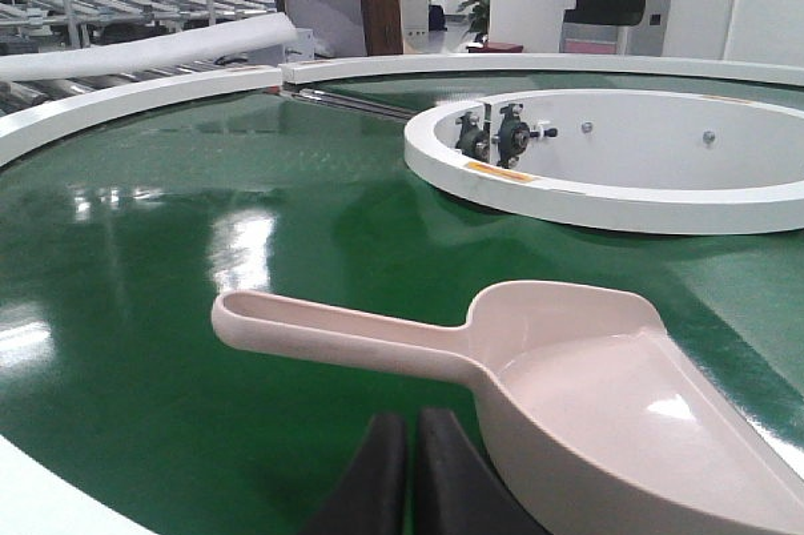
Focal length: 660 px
The lateral shift required before the jaws line up with the dustpan seen at (599,414) is 11.3 centimeters to the right.
Looking through the camera, the dustpan seen at (599,414) is about 37.4 centimeters away.
